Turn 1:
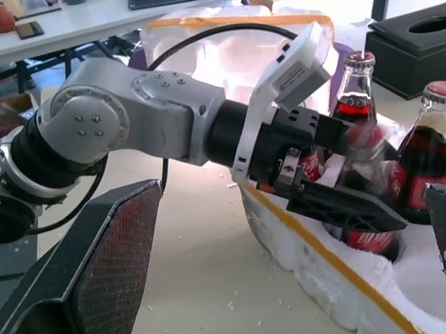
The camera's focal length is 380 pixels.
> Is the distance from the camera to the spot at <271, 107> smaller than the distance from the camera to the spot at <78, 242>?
no
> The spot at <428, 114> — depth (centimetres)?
28.7
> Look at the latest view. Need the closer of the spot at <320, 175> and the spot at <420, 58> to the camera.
spot at <320, 175>
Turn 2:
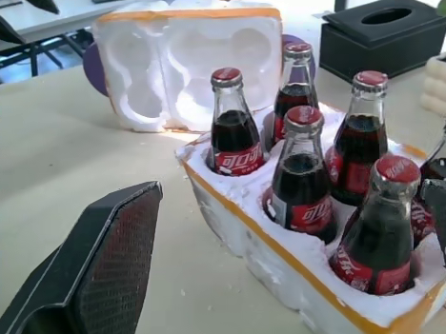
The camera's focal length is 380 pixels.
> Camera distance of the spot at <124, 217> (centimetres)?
7.8
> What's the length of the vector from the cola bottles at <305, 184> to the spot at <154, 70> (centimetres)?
32.7
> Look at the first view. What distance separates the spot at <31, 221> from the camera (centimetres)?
31.5
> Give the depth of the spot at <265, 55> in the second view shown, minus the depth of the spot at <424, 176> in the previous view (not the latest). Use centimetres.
20.0
